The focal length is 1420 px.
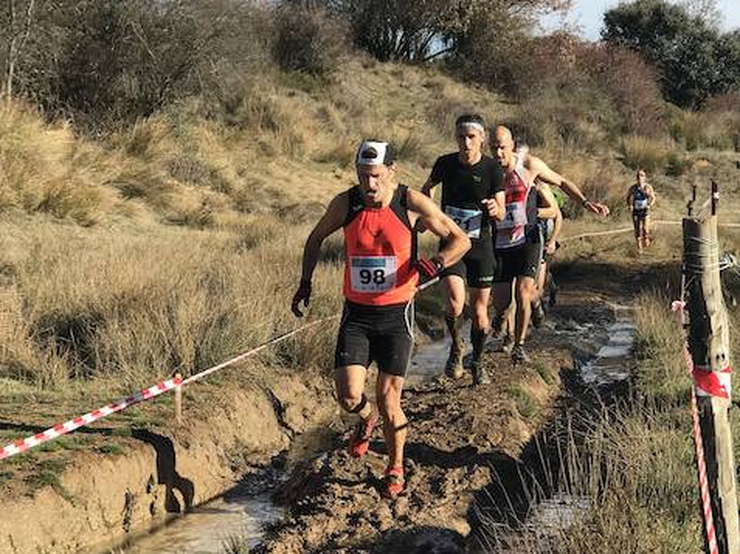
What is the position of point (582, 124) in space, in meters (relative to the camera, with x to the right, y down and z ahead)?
(6.55, -4.68, 45.13)

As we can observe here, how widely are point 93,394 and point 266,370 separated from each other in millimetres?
2035

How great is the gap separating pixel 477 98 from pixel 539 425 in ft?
119

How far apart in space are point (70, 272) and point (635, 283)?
1106 cm

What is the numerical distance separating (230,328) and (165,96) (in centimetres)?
2065

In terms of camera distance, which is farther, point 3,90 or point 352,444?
point 3,90

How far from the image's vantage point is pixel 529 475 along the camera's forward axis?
424 inches

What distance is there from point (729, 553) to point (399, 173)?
29779mm

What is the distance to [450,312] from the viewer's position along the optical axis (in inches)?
476

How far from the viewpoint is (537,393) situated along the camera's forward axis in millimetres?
12802

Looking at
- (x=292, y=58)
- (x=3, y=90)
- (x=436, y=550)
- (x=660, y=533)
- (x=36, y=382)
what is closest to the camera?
(x=660, y=533)

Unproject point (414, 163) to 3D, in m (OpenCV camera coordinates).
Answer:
(1.17, -2.96, 37.87)

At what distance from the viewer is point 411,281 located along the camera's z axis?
888 cm

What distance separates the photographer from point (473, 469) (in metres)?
10.0

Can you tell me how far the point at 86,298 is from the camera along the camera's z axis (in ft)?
46.1

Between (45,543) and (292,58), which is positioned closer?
(45,543)

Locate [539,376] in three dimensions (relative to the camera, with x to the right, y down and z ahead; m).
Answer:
(1.56, 0.92, 13.34)

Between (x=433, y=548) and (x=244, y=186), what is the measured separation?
20011 millimetres

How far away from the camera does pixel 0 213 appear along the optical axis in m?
19.6

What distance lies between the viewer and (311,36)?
44.4 m

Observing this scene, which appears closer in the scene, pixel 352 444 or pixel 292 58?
pixel 352 444

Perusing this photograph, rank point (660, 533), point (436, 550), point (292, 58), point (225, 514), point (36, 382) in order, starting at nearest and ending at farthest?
point (660, 533) → point (436, 550) → point (225, 514) → point (36, 382) → point (292, 58)

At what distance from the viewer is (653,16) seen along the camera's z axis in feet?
192
